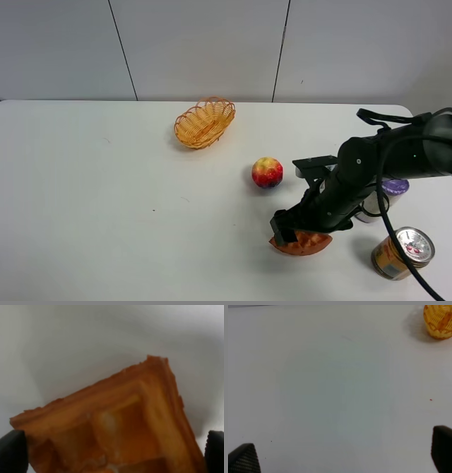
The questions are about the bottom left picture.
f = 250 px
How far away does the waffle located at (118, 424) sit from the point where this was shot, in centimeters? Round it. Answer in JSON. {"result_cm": 10}
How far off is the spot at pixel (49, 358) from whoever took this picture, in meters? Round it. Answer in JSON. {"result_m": 0.12}
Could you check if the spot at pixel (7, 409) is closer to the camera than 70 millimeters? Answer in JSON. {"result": false}
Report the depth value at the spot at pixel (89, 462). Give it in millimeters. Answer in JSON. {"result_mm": 107}
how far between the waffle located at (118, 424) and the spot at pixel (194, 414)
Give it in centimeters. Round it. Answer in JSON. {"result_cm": 4}
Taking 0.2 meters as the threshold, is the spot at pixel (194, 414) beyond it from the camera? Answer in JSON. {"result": false}
